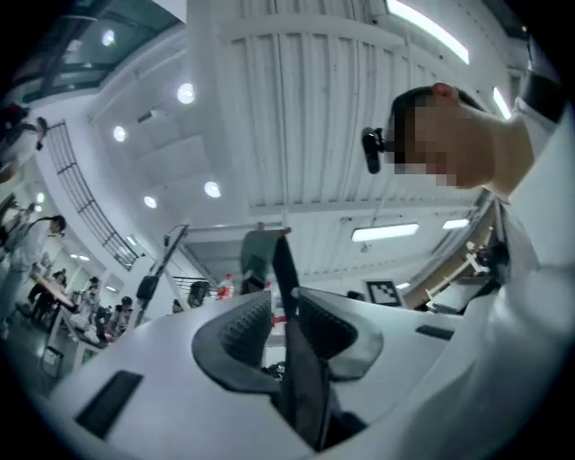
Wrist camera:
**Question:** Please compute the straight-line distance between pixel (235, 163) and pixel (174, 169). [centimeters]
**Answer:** 78 cm

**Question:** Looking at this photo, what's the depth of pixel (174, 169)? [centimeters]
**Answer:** 124 cm

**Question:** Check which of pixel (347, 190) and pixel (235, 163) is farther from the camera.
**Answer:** Pixel (347, 190)

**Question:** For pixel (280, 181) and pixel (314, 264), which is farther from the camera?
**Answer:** Pixel (314, 264)

